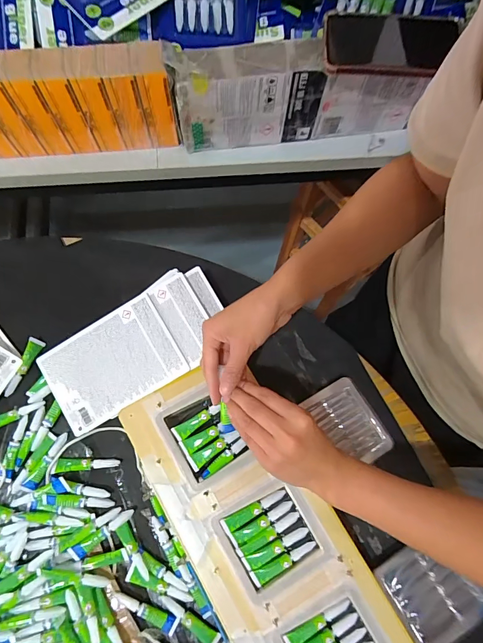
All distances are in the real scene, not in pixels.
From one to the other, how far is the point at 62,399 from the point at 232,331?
0.246 m

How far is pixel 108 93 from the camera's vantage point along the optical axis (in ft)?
1.547

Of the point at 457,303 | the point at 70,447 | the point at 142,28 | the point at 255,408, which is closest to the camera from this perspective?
the point at 457,303

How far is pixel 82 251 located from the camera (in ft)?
1.695

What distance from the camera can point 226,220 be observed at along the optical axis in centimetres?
140.8

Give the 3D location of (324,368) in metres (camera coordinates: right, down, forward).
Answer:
(0.111, 0.068, 0.476)

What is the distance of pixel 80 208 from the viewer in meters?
1.177

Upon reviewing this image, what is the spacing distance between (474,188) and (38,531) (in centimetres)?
53.6

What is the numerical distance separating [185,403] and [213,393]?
0.064 metres

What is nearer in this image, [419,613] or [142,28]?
[419,613]

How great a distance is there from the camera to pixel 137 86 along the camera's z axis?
18.45 inches

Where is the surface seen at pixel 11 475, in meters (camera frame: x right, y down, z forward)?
(-0.286, 0.194, 0.402)

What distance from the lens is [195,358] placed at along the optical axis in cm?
43.7

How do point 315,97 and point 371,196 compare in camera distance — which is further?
point 315,97

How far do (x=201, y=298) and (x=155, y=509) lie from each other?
268mm

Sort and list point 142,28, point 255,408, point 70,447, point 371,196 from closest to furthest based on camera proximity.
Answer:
point 255,408 → point 371,196 → point 70,447 → point 142,28

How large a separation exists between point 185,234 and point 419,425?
112.2 cm

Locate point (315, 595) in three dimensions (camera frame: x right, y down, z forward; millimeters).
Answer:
(81, 303, 354)

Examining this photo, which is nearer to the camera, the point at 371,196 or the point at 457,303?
the point at 457,303

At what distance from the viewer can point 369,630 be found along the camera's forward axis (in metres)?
0.351

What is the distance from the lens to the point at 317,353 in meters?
0.482

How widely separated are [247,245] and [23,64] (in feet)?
3.160

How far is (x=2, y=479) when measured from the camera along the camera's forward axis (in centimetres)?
40.1
